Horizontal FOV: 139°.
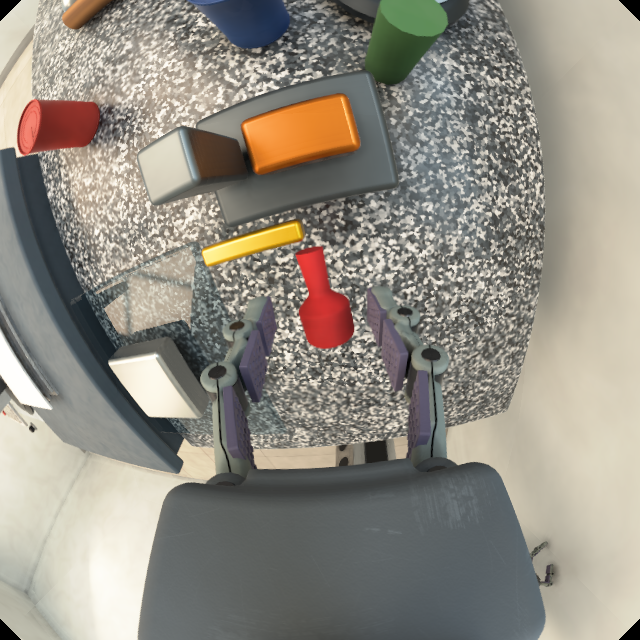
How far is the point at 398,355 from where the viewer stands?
0.326ft

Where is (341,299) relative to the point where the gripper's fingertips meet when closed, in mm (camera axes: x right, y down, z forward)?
(11, -13, 5)

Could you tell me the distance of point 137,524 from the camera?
1.83 metres

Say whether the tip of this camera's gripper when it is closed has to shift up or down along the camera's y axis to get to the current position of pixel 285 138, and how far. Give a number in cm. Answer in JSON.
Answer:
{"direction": "up", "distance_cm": 9.4}

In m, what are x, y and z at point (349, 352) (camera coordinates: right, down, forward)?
(0.039, 0.043, 0.342)

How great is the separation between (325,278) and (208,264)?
0.07m

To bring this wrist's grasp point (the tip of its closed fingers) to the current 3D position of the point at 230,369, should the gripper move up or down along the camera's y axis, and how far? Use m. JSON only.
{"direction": "down", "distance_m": 0.017}

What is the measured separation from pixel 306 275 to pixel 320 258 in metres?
0.01

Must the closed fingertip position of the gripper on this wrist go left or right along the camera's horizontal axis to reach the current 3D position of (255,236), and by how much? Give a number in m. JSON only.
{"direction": "left", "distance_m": 0.034}

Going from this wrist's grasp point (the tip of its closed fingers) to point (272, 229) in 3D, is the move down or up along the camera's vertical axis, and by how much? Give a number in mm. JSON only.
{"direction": "up", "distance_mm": 48}

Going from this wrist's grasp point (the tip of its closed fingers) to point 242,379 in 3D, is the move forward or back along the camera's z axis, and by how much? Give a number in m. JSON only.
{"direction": "back", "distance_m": 0.029}

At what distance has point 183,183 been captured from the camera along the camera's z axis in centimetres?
9.0

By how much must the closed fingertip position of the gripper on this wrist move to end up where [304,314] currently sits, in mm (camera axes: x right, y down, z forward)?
(-9, -5, 4)

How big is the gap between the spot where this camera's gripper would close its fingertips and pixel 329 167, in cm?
10.2

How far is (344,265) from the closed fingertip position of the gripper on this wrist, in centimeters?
15.6

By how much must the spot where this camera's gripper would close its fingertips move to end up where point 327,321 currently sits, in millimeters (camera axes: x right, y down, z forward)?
(3, -1, 0)

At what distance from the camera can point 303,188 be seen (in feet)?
0.53

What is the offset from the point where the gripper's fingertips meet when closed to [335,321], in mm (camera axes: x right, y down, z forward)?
(7, -1, 1)

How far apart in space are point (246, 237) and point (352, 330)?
7.9 cm

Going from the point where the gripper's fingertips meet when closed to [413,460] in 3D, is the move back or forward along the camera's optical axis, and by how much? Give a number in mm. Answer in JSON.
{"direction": "back", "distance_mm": 72}
